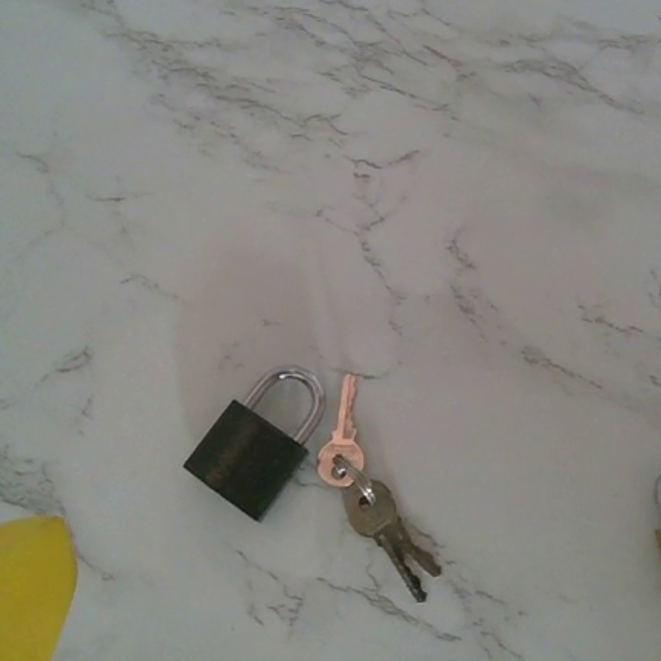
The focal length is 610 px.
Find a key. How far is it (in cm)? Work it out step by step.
Position in the image: (376, 520)
Endpoints: (355, 485), (421, 585)
Span in the image = √((421 − 355)² + (585 − 485)²) = 120 px
Actual span ≈ 3.8 cm
Depth = focal length × actual span / span in the image = 610 × 3.8 / 120 = 19.3 cm
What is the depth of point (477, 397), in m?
0.216
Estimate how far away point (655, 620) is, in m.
0.187
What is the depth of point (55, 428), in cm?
21.4
